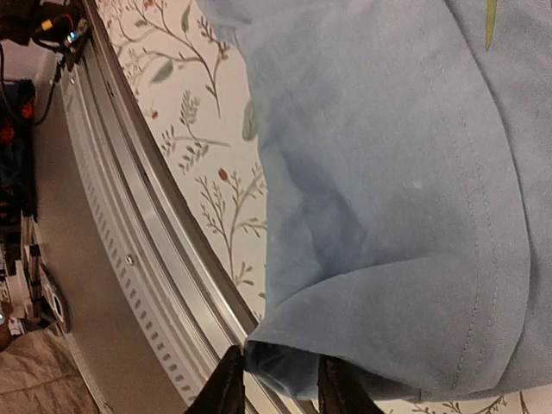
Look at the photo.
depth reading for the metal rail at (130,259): 0.234 m
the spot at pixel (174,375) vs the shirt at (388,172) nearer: The shirt at (388,172)
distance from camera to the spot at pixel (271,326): 0.097 m
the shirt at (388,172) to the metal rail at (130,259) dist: 0.220 m
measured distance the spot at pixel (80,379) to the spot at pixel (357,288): 0.797 m
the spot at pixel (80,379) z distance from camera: 0.536 m
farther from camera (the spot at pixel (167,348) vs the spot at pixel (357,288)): The spot at pixel (167,348)
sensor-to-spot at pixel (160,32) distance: 0.197 m
